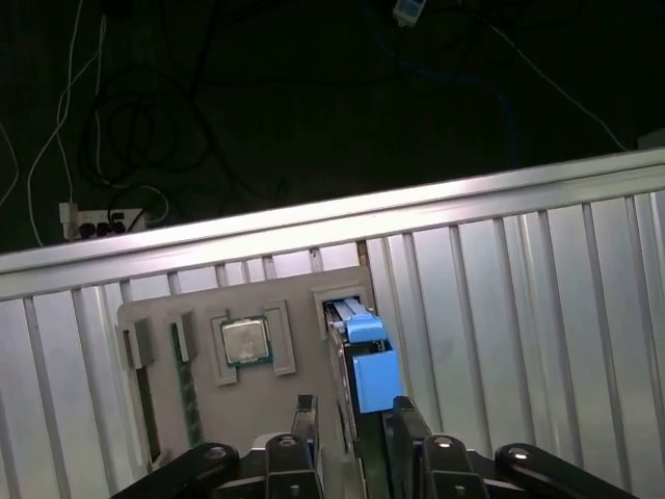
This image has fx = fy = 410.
- the disk @ (372, 376) camera range (inches): 7.4
- distance camera to the point at (486, 95) (inches): 46.9
- camera depth of the ribbed table @ (499, 312) (inches): 13.9
